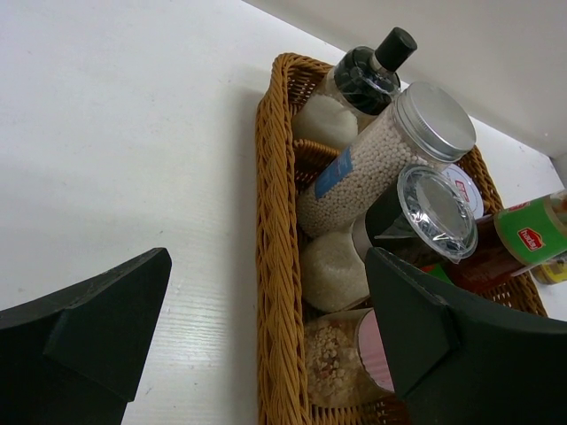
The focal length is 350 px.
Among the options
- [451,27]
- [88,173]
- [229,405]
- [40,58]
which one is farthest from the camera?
[451,27]

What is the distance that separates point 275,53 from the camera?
448 millimetres

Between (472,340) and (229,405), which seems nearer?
(472,340)

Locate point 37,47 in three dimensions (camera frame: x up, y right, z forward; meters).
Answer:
(0.145, -0.204, 0.292)

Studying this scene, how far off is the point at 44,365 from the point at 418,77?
0.680 m

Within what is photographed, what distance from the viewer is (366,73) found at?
0.280m

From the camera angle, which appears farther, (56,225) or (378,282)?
(56,225)

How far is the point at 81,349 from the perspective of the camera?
0.280ft

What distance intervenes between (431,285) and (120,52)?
353mm

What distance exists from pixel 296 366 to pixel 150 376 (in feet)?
0.311

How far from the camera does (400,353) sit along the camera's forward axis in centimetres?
10.8

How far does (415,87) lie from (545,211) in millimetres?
110

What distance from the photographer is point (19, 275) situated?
21.1cm

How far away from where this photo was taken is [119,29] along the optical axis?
1.127 feet

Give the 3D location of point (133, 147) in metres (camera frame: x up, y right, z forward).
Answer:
(0.059, -0.121, 0.290)

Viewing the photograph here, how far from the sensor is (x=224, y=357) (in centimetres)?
24.4

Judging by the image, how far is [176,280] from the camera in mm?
255

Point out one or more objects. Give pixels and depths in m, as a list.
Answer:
- pink-capped jar (350,359): 0.207 m
